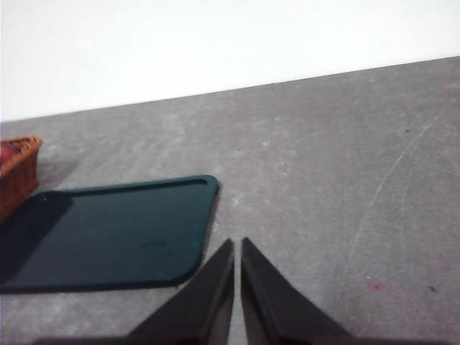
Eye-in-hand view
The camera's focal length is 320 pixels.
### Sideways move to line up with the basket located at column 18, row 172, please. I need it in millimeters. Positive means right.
-287

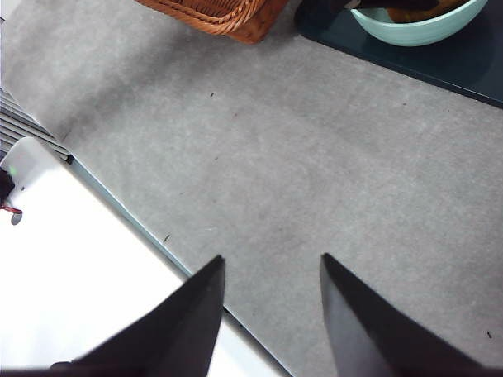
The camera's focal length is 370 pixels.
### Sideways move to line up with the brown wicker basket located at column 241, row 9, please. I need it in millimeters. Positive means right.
-26

